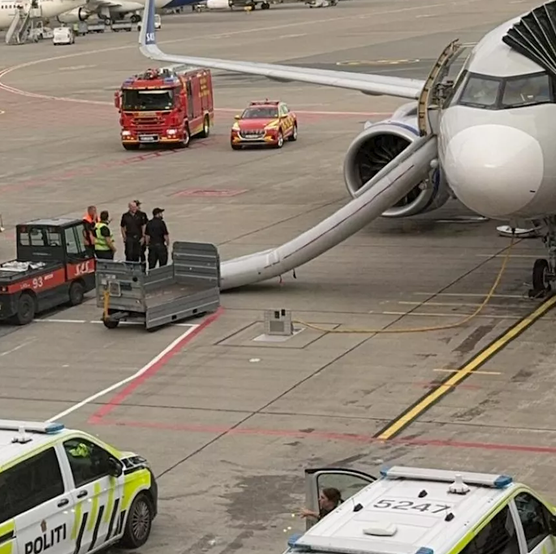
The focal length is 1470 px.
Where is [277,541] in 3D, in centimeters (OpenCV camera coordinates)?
(-1, 308, 1707)

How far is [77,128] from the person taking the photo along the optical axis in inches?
2457

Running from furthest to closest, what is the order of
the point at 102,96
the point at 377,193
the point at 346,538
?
the point at 102,96 → the point at 377,193 → the point at 346,538

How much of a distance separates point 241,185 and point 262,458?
25.8 metres

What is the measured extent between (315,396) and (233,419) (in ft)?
5.46

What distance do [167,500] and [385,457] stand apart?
10.3ft

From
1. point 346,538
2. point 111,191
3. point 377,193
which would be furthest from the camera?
point 111,191

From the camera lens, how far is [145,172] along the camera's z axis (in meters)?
48.8

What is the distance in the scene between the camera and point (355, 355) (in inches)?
1005

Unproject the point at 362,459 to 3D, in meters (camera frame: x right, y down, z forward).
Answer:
(1.14, 2.46, 19.81)

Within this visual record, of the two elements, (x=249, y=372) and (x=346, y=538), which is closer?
(x=346, y=538)

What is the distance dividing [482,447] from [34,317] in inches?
487

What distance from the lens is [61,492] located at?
1586 centimetres

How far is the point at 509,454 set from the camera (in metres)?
19.8

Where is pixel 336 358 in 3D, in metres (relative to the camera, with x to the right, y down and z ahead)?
(1.01, 1.41, 25.40)

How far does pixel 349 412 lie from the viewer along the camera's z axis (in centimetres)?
2212

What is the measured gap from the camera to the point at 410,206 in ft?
116

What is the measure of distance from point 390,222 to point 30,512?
23.5m

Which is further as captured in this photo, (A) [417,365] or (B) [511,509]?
(A) [417,365]

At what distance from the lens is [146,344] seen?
27082 millimetres

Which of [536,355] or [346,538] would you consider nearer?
[346,538]

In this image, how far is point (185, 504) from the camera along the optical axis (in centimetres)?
1847

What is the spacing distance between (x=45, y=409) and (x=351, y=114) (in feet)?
137
